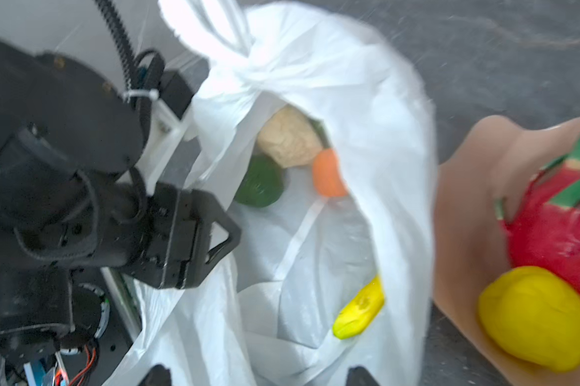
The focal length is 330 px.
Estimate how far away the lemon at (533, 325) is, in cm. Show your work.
Physical size ≈ 6.9 cm
Opposite edges: (512, 356), (564, 280)
Size in the image = √((564 - 512)² + (356 - 280)²) = 92 px
Depth = focal length × physical size / size in the image = 330 × 6.9 / 92 = 24.8 cm
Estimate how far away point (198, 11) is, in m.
0.185
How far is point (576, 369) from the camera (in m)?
0.274
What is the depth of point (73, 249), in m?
0.166
